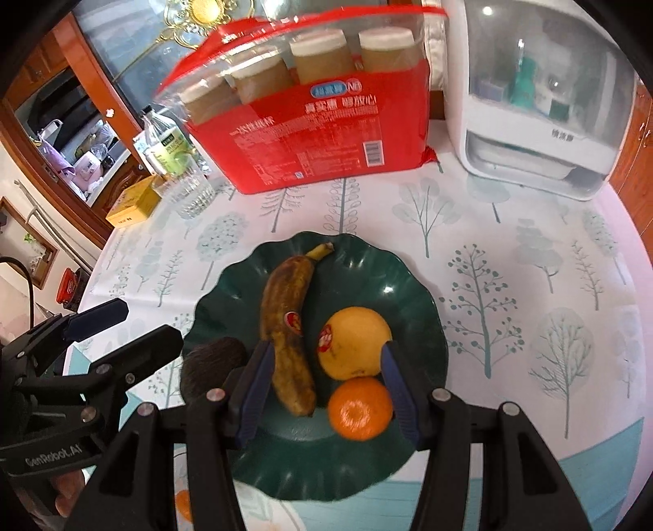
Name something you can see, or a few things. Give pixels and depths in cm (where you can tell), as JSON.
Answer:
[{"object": "white appliance", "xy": [543, 97]}, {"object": "dark green scalloped plate", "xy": [359, 261], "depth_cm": 22.5}, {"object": "red sticker", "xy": [325, 338], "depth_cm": 16.6}, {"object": "dark avocado", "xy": [212, 363], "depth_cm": 17.0}, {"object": "small tangerine", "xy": [361, 408], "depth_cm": 14.7}, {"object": "browned banana", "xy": [287, 322], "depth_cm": 19.3}]

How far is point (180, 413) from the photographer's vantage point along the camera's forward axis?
0.068 m

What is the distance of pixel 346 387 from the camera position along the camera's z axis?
15.9 cm

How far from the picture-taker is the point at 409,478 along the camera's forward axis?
0.472 ft

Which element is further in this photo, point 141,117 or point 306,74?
point 141,117

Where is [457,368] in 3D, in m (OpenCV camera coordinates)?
(0.107, 0.072, 0.177)

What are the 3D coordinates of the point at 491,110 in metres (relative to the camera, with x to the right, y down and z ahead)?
(0.165, -0.172, 0.165)

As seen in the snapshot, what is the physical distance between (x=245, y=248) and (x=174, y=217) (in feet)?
0.718

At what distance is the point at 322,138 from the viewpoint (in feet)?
0.817

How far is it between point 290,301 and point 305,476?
14.7cm

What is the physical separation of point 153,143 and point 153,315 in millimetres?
350

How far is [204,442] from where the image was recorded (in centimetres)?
5.3

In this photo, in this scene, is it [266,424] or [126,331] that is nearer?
[266,424]

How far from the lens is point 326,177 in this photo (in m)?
0.310

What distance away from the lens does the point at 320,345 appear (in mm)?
169

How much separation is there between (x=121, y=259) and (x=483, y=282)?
1.996ft

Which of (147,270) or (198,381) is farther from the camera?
(147,270)

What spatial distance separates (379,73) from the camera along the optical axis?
16.9 centimetres
